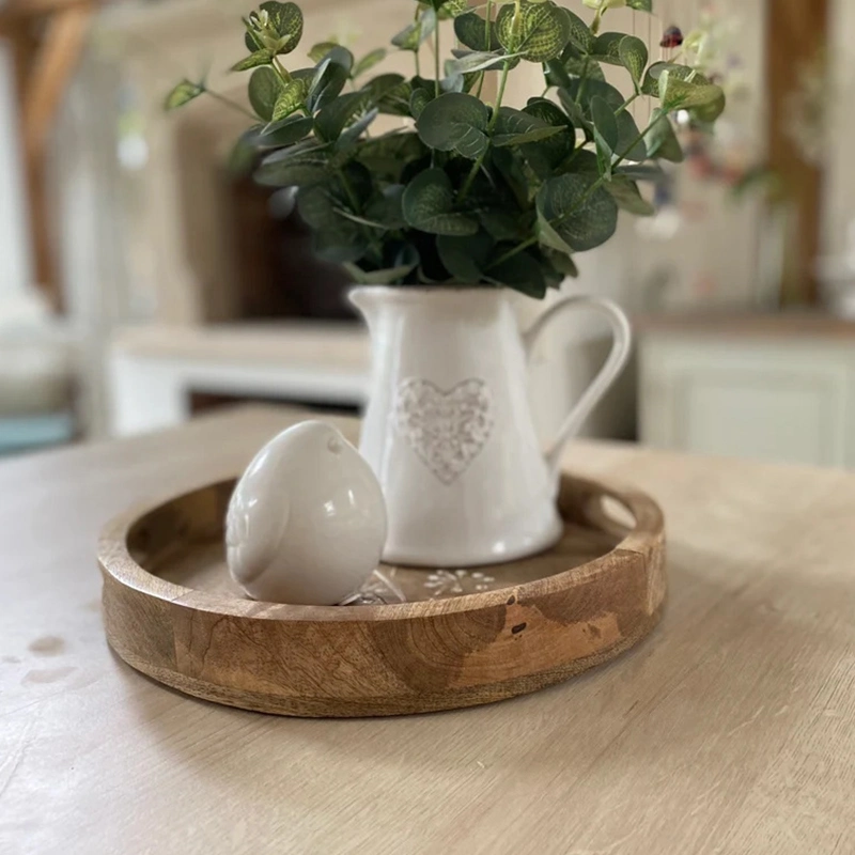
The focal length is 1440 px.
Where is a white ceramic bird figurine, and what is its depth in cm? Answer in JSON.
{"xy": [305, 519], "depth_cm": 83.1}
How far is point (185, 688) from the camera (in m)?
0.796
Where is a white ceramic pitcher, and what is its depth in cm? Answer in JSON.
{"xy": [466, 423], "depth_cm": 93.4}
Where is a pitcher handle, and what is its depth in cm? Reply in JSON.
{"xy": [602, 375], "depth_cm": 97.1}
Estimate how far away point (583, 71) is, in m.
0.862
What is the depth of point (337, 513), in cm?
83.8
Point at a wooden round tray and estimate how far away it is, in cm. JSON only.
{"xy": [381, 639], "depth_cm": 75.9}
